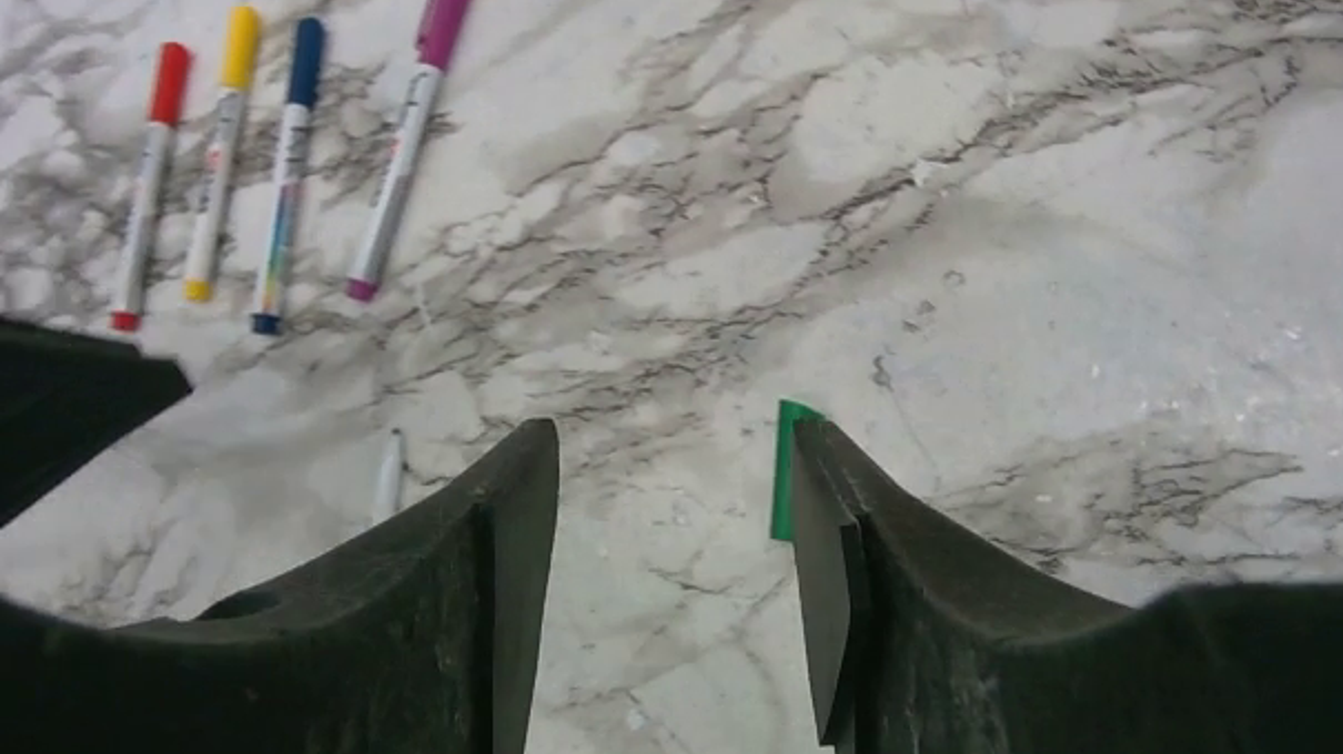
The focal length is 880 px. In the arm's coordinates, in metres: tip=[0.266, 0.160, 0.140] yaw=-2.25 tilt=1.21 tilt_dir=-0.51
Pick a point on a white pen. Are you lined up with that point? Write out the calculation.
White pen: pixel (245, 25)
Where the gripper would land, going straight down: (855, 501)
Error right in the image ≈ -0.271 m
Error up in the image ≈ 0.229 m
Image right, in the arm's axes = (cos(yaw), sin(yaw)) = (cos(-2.25), sin(-2.25)) = (-0.628, -0.778)
Image up, in the arm's axes = (-sin(yaw), cos(yaw)) = (0.778, -0.628)
Move = error right × image right + error up × image up = -0.271 × (-0.628, -0.778) + 0.229 × (0.778, -0.628) = (0.348, 0.067) m
New position = tip + move = (0.266, 0.160) + (0.348, 0.067) = (0.614, 0.227) m
Length of the move = √(0.348² + 0.067²) = 0.354 m
Lined up (within 0.02 m)? 0.354 ≥ 0.02, so no
